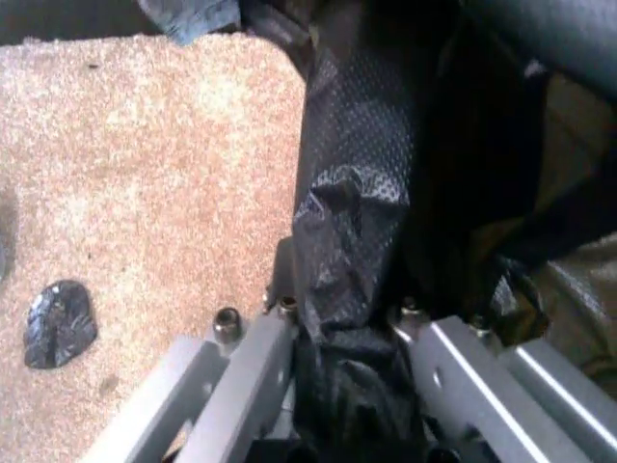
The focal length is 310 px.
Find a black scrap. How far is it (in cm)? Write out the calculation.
Location: (60, 323)
Endpoints: (26, 325), (96, 322)
Apparent span = sqrt((96 - 26)^2 + (325 - 322)^2) = 70 px
Real span ≈ 6.5 cm
Depth = focal length * real span / apparent span = 310 * 6.5 / 70 = 28.8 cm
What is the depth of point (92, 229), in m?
0.308
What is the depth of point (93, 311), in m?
0.295
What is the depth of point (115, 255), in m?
0.304
